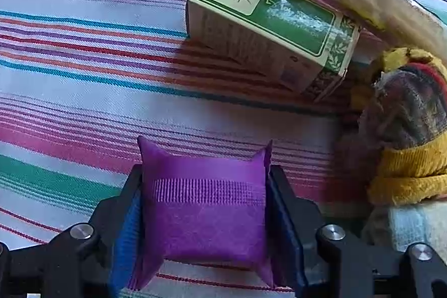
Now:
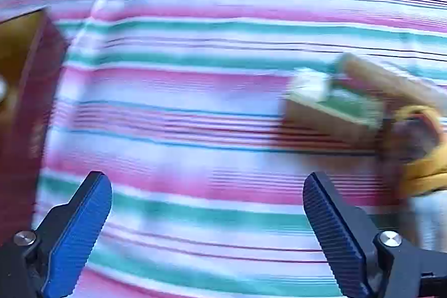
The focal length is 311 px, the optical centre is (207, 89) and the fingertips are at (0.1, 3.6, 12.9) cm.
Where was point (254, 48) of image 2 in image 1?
out of view
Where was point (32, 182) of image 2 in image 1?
out of view
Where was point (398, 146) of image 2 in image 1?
[380, 112]
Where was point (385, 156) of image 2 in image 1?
[350, 122]
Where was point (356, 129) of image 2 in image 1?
[307, 69]
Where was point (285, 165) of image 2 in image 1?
[182, 116]
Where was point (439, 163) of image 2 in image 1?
[446, 156]
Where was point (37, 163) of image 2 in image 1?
out of view
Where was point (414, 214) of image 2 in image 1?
[395, 235]
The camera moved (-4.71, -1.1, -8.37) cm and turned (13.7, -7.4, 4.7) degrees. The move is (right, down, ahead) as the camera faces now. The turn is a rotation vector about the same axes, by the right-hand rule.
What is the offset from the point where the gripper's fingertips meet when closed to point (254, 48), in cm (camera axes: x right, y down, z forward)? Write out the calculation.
Match in image 1: out of view, so can't triangulate
Depth by eye ≈ 27.6 cm
Right of the camera ≈ 4.2 cm
Down from the camera ≈ -3.8 cm
From the fingertips = (right, down, depth) - fingertips = (4.2, -3.8, 27.6) - (0.1, 3.6, 12.9) = (4.1, -7.4, 14.7) cm
If I closed now, would that point be between the fingertips? no
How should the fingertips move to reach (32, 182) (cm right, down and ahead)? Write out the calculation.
Match in image 1: out of view, so can't triangulate
Depth by eye ≈ 21.6 cm
Right of the camera ≈ -14.2 cm
Down from the camera ≈ 7.6 cm
From the fingertips = (right, down, depth) - fingertips = (-14.2, 7.6, 21.6) - (0.1, 3.6, 12.9) = (-14.3, 4.0, 8.7) cm
If I closed now, would that point be between the fingertips? no
